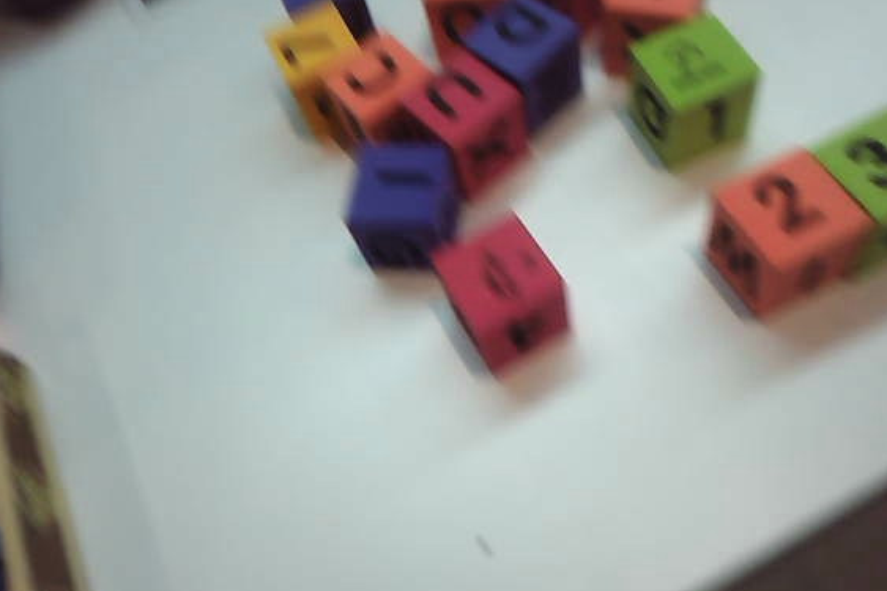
> Which half of the picture (left or right) would you mask so that the lime-green cube at pixel (695, 74) stays visible?
Left
> Moving the center of a region of interest from the purple cube at pixel (527, 41) over to the orange block at pixel (790, 230), is the horizontal move to the right or left?
Right
> To protect a centred gripper from the lime-green cube at pixel (695, 74), on which side should a bumper pad go, left or right?
Right
> If the image were mirrored left-to-right, which side would the purple cube at pixel (527, 41) be on relative to the orange block at pixel (790, 230), right or left?
Right
